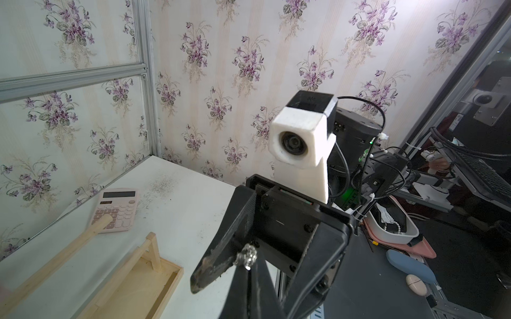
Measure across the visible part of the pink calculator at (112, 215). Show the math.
Actual size ≈ 14.6 cm
Endpoints: (109, 232), (119, 188)
Size in pixels = √((119 - 109)² + (232 - 188)²) = 45 px
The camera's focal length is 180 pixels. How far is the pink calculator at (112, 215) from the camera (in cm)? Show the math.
Depth = focal length · actual size / size in pixels = 180 · 14.6 / 45 = 58.4 cm
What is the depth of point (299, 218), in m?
0.152
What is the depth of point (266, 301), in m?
0.062
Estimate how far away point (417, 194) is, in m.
1.109
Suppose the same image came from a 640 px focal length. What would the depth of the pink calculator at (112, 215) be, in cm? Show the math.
Depth = focal length · actual size / size in pixels = 640 · 14.6 / 45 = 207.6 cm
